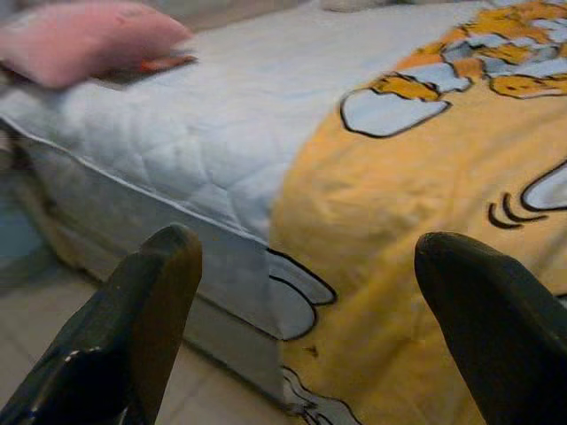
Looking through the camera, the point at x=283, y=235 is about 15.8 in away.
The point at x=499, y=88 and the point at x=21, y=91 are 38.3 in apart.
Measured from the camera, the point at x=476, y=253 is 3.1 in away.
The z-distance from the camera to the point at x=21, y=91 is 33.1 in.
